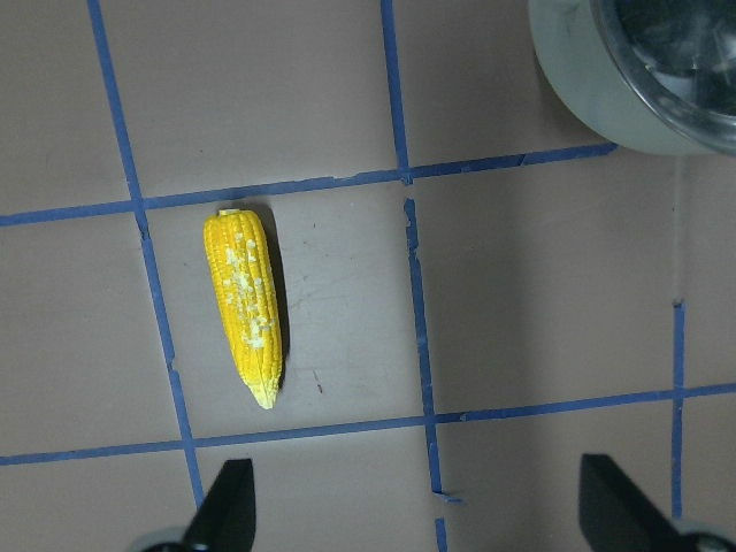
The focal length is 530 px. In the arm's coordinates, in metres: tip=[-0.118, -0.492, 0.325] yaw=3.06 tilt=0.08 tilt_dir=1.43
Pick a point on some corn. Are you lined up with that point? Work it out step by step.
Corn: at (236, 247)
Spot straight below the gripper: (388, 273)
Error right in the image ≈ -0.124 m
Error up in the image ≈ 0.032 m
Image right, in the arm's axes = (cos(yaw), sin(yaw)) = (cos(3.06), sin(3.06)) = (-0.997, 0.082)
Image up, in the arm's axes = (-sin(yaw), cos(yaw)) = (-0.082, -0.997)
Move = error right × image right + error up × image up = -0.124 × (-0.997, 0.082) + 0.032 × (-0.082, -0.997) = (0.121, -0.042) m
New position = tip + move = (-0.118, -0.492) + (0.121, -0.042) = (0.003, -0.534) m
Length of the move = √(0.121² + (-0.042)²) = 0.128 m
Lined up (within 0.02 m)? 0.128 ≥ 0.02, so no
